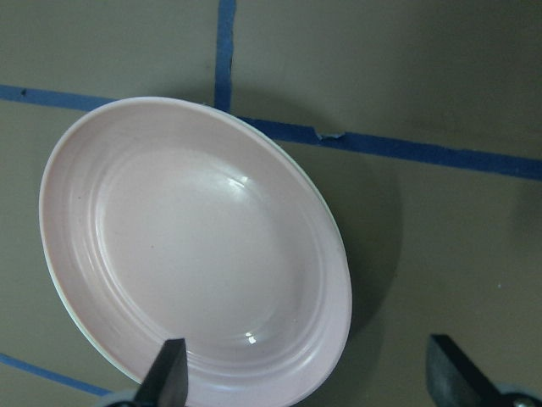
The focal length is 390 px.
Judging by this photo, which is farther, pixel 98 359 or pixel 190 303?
pixel 98 359

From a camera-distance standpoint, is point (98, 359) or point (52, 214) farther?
point (98, 359)

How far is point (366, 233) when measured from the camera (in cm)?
22.5

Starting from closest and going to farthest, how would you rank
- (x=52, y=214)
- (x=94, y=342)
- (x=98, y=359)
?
1. (x=52, y=214)
2. (x=94, y=342)
3. (x=98, y=359)

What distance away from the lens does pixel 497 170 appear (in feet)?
0.644

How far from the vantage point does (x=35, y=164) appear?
0.277 meters

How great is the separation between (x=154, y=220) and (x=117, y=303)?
0.074 metres

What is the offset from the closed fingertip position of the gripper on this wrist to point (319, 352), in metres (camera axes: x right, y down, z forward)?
(0.015, 0.030, 0.073)

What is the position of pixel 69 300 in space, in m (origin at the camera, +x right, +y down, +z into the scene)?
(-0.140, 0.066, 0.269)

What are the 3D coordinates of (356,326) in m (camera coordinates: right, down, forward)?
(0.052, 0.076, 0.246)

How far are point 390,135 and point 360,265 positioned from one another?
78 mm

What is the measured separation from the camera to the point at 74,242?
265mm

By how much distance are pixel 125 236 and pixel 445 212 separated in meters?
0.200

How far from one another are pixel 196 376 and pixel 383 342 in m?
0.132

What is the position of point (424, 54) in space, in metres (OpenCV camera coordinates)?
(0.073, -0.072, 0.189)

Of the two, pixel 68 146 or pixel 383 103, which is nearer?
pixel 383 103

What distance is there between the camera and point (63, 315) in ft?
1.043

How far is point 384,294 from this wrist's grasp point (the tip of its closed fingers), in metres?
0.091

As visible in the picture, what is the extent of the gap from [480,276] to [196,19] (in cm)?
20.9

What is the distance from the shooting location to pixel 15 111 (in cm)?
26.7

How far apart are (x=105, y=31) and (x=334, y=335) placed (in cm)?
22.0

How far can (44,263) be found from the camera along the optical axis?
1.001 ft

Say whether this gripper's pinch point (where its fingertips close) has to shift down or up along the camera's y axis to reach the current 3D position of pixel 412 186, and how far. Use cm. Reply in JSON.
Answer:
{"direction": "up", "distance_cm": 6.7}

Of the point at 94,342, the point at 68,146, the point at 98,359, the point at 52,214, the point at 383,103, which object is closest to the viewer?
the point at 383,103

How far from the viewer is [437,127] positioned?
19.8cm

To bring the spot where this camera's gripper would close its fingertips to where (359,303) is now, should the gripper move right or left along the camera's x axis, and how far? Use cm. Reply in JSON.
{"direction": "right", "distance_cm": 4.0}

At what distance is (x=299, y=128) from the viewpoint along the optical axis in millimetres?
216
